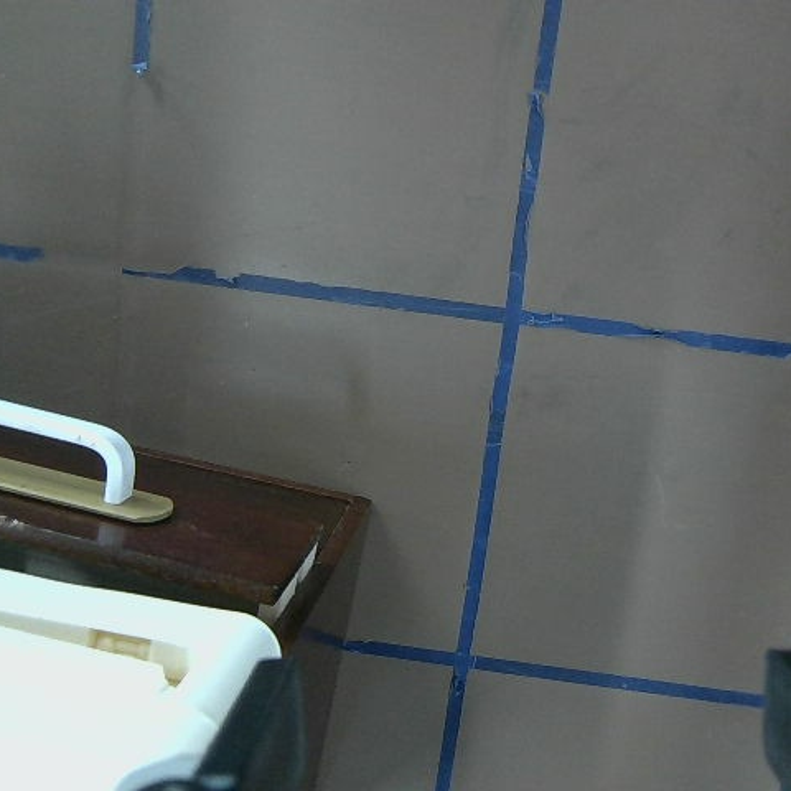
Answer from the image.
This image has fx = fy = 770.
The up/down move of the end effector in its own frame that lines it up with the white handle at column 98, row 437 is 1.9 cm up.
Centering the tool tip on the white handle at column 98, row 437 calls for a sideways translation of 17.7 cm to the left.
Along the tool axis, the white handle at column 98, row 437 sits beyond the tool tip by 18.2 cm.
